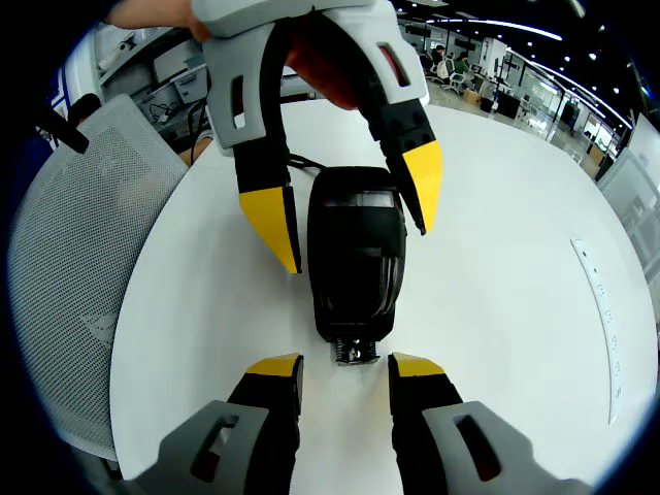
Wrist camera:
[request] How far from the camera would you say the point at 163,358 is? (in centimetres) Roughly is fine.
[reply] In camera coordinates, the point at 163,358 has a depth of 12 centimetres.
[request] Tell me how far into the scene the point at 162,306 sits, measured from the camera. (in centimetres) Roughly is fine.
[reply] The z-distance from the camera to the point at 162,306 is 15 centimetres.
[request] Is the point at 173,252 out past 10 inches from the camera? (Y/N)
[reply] N
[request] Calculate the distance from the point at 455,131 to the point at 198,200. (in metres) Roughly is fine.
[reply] The point at 455,131 and the point at 198,200 sit about 0.44 metres from each other.
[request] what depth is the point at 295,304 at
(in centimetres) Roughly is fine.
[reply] From the lens, the point at 295,304 is about 15 centimetres away.
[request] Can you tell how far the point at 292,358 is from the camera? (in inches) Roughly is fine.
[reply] The depth of the point at 292,358 is 4 inches.
